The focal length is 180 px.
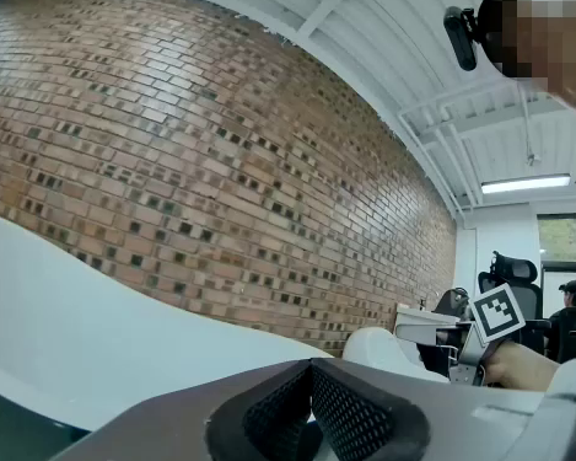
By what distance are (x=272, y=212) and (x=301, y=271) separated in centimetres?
33.8

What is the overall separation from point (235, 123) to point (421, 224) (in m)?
1.916

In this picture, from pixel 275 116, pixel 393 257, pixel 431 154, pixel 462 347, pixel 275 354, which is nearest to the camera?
pixel 462 347

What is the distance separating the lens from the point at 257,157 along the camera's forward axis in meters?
0.903

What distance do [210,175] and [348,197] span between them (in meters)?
0.820

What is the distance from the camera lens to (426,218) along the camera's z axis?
179.6 cm

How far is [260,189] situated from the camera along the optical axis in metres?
0.894

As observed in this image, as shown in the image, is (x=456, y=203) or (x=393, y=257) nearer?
(x=393, y=257)

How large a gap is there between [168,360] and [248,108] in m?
1.199

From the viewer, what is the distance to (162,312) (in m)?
0.583

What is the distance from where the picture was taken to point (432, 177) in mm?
2035

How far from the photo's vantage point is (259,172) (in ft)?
2.955

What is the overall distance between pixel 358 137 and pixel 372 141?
0.188 metres

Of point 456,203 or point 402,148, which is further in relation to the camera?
point 456,203

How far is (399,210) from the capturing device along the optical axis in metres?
1.488

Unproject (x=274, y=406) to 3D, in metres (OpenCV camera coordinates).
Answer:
(-0.007, 0.076, 0.059)

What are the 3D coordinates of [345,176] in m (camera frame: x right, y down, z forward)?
(0.373, -0.363, 1.187)

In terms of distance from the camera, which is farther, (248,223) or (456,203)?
(456,203)

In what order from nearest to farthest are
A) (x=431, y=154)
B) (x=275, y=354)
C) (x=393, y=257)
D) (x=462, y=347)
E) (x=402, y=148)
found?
(x=462, y=347)
(x=275, y=354)
(x=393, y=257)
(x=402, y=148)
(x=431, y=154)

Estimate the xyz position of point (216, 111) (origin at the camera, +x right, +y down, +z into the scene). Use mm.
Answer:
(-346, -586, 828)

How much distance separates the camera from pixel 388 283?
1311mm

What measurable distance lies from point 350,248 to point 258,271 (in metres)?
0.616

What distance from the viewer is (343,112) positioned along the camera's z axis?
1.265 meters
